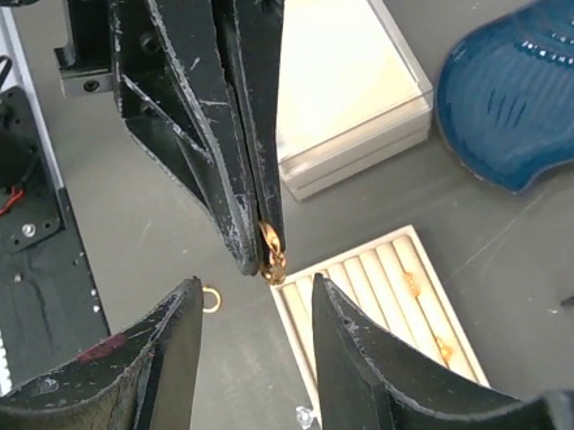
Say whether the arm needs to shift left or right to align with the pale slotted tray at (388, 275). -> Right.
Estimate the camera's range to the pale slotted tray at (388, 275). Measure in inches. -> 17.3 in.
